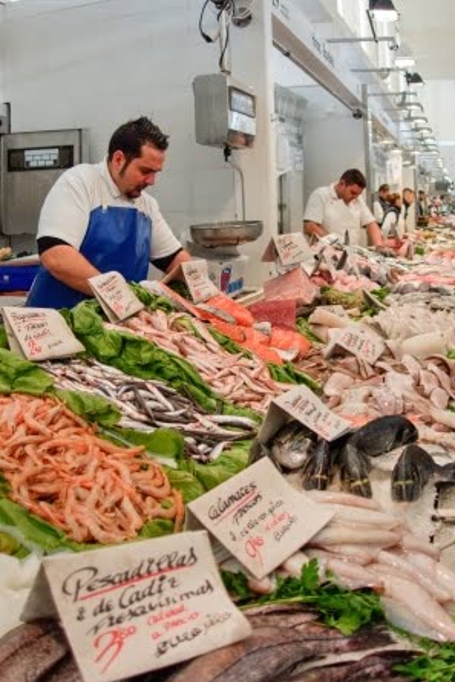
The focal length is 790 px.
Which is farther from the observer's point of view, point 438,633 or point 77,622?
point 438,633

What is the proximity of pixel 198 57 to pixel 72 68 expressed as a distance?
4.60 feet

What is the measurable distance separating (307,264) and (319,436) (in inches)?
157

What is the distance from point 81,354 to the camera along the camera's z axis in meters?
3.27

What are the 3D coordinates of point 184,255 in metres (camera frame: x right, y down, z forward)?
(-0.29, -0.57, 5.25)

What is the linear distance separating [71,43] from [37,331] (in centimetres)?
578

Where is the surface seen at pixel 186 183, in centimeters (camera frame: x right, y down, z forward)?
(-40, -152, 758)

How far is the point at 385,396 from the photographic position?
3377 mm

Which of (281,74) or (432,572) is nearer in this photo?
(432,572)

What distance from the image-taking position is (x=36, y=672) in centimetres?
143

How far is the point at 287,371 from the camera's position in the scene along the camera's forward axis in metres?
3.83

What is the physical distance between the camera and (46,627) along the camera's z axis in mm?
1522

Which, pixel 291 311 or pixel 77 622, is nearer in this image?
pixel 77 622

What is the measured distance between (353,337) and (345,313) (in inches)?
49.0

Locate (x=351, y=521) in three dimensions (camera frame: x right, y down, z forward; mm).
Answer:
(331, 481, 2106)

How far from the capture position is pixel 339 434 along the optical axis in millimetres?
2650

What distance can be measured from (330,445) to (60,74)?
6562 mm

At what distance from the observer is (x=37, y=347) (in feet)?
9.93

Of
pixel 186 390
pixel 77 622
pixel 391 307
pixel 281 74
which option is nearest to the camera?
pixel 77 622

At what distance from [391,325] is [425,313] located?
0.63 m

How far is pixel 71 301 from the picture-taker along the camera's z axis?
4721 mm

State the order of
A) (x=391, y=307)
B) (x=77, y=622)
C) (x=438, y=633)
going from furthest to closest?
(x=391, y=307)
(x=438, y=633)
(x=77, y=622)

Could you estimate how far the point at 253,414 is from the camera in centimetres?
314
